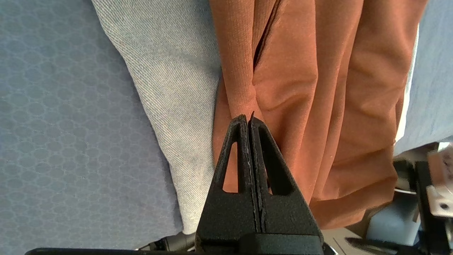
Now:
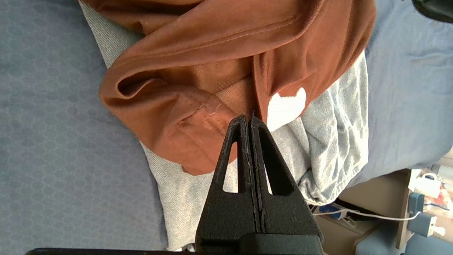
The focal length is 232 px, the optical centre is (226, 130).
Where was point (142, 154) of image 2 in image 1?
[148, 128]
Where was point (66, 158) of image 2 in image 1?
[47, 133]
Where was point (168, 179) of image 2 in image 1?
[182, 159]
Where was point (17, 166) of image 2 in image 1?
out of view
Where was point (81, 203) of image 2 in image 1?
[74, 189]
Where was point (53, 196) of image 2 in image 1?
[36, 182]
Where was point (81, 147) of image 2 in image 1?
[66, 118]
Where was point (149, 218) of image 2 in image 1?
[160, 204]
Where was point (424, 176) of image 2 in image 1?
out of view
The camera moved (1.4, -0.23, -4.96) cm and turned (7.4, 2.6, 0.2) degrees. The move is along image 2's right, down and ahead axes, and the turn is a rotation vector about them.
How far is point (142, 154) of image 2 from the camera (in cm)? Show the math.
In image 1: (148, 128)
Lens distortion: small
Without the rotation = (148, 128) rotated by (-7.4, -2.6, -0.2) degrees = (135, 159)
Disparity in x = 135 - 142 = -7 px, too small to triangulate
Depth ≈ 20.7 cm
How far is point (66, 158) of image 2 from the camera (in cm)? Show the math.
In image 1: (47, 133)
Lens distortion: small
Without the rotation = (47, 133) rotated by (-7.4, -2.6, -0.2) degrees = (28, 165)
Disparity in x = 28 - 66 = -38 px
Pixels from centre = 28 - 226 = -198 px
Depth = (focal length × move right - pixels from centre × move ahead) / disparity = (232 × 1.4 - (-198) × (-4.96)) / (-38) = (324.8 - 982.08) / (-38) = -657.28 / (-38) = 17.3 cm
